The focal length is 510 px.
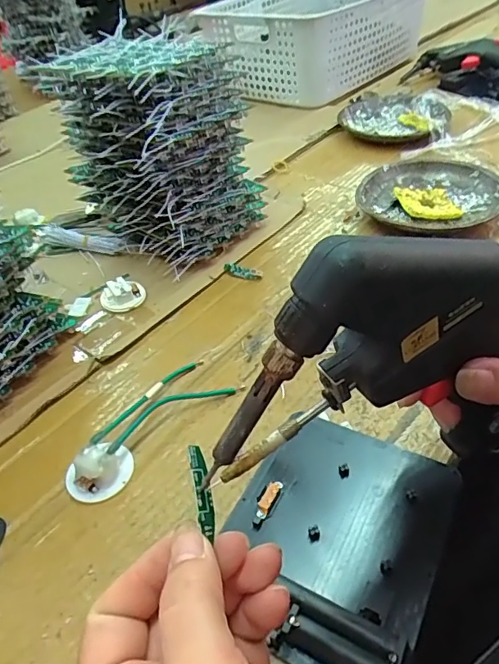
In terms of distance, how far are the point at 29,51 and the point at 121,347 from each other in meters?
0.798

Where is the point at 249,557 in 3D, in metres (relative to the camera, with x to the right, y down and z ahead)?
(0.000, 0.084, 0.193)

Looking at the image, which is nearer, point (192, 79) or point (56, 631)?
point (56, 631)

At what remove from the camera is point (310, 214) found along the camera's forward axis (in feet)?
1.800

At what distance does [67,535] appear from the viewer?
0.305 meters

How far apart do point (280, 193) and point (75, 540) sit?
1.396 feet

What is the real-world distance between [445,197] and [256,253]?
0.209 m

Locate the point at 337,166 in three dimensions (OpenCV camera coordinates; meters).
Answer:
(0.112, -0.210, 0.634)

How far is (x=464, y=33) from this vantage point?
990mm

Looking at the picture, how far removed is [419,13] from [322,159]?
396mm

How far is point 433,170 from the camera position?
55.9 centimetres

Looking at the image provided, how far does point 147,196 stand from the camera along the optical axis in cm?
45.0

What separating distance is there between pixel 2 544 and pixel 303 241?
1.190 feet

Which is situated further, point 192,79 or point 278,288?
point 278,288

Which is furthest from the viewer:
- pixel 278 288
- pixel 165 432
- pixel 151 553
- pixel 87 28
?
pixel 87 28

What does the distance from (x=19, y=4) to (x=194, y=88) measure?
2.343 feet

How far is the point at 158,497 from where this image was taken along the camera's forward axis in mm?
320

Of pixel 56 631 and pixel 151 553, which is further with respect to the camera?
pixel 56 631

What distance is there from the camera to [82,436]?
0.368 m

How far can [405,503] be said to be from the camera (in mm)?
292

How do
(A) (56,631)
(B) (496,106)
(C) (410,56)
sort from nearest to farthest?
(A) (56,631) → (B) (496,106) → (C) (410,56)

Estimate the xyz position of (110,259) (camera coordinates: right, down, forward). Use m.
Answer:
(-0.140, -0.073, 0.510)

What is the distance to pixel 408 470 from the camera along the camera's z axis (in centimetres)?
30.5
